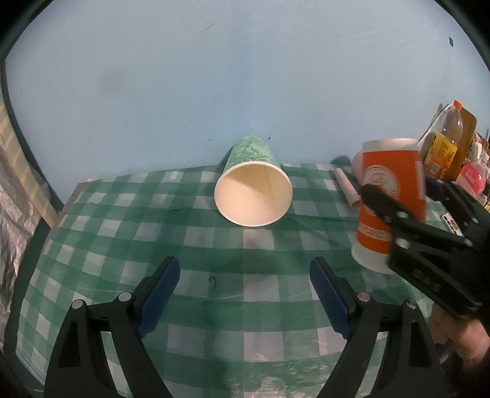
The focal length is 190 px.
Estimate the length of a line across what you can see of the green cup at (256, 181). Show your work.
Physical size ~ 8.8 cm
Endpoints: (216, 208), (280, 165)
Size in pixels = sqrt((280 - 216)**2 + (208 - 165)**2) = 77 px
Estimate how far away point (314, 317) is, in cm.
15.2
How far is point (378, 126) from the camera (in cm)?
30.0
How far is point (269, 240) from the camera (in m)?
0.221
